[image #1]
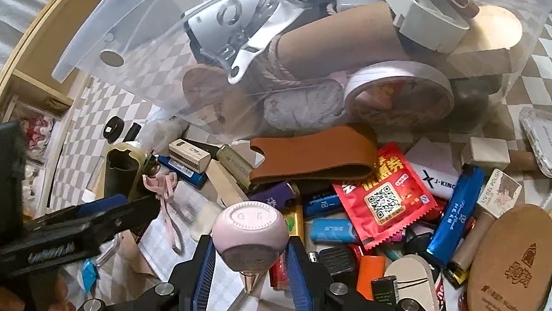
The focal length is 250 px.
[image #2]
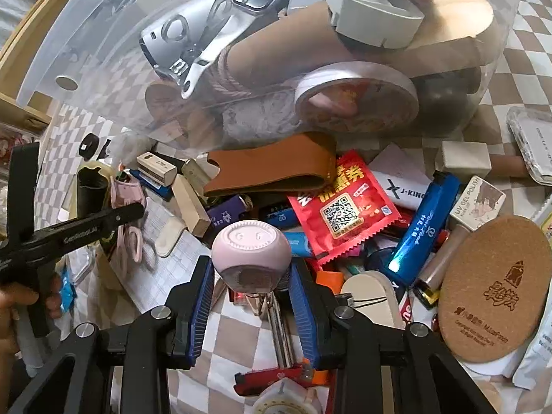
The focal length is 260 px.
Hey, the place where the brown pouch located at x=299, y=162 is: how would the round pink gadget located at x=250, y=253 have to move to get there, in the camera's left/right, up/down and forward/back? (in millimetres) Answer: 34 millimeters to the right, 48 millimeters up, 73 millimeters forward
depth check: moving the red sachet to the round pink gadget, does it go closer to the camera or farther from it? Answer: closer
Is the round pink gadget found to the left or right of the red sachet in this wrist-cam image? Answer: left
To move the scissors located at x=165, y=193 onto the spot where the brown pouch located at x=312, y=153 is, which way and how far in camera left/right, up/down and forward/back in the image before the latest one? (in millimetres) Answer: 147 millimeters to the right, 36 millimeters up, 92 millimeters back
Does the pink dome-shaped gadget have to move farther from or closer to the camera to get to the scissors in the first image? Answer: farther
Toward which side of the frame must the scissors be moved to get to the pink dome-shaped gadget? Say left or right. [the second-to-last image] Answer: right
